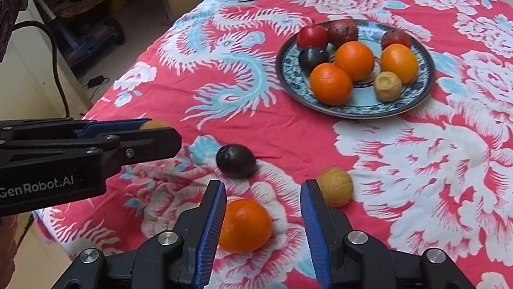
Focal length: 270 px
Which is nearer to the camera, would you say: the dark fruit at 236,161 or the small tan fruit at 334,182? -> The small tan fruit
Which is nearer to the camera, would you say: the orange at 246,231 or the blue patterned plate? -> The orange
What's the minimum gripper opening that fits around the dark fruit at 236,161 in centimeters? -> 2.7 cm
